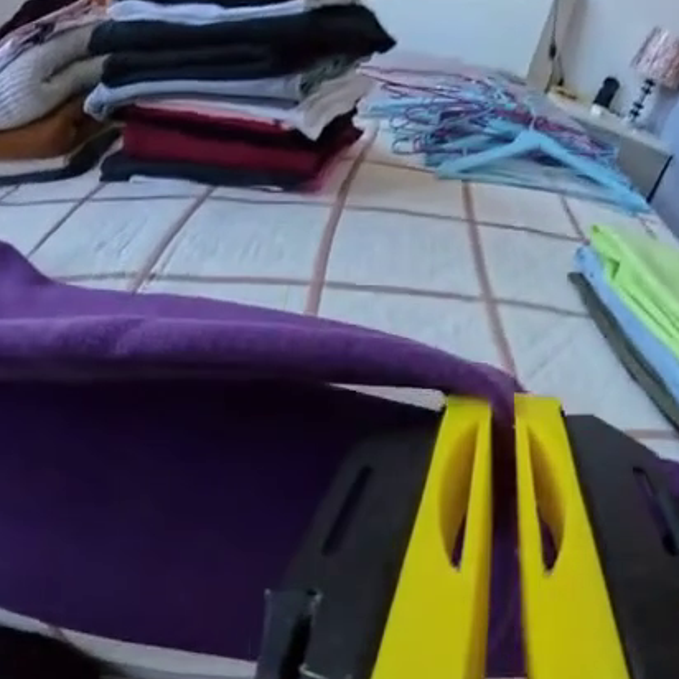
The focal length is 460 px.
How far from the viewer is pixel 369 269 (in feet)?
1.669

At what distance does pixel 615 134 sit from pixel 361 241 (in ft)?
5.453

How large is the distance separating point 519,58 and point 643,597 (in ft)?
7.252

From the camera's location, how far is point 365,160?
76.8 cm

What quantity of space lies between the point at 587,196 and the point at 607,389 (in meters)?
0.541

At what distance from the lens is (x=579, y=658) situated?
49 millimetres

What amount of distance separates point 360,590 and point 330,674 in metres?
0.015

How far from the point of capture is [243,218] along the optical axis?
58.4 centimetres

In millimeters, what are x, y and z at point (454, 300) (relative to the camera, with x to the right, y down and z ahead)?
(114, -42, 475)

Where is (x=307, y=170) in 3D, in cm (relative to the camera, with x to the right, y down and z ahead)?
(-5.1, -21.7, 61.3)

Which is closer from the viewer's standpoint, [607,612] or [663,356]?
[607,612]

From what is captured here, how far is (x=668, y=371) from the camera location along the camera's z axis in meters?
0.370

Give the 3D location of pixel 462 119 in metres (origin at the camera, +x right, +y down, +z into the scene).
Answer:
(0.201, -0.431, 0.854)

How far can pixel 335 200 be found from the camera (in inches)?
25.05

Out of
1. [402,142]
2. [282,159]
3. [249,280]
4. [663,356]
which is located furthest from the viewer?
[402,142]

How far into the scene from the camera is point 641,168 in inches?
66.13

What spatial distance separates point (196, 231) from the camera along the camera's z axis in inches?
21.88

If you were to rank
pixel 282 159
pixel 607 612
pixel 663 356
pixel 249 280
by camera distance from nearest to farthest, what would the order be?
pixel 607 612
pixel 663 356
pixel 249 280
pixel 282 159

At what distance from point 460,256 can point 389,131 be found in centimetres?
46.1

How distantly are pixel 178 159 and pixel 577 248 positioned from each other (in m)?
0.567

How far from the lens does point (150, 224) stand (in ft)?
1.867

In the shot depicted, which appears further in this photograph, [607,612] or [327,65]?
[327,65]

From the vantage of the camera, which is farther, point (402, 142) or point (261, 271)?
point (402, 142)
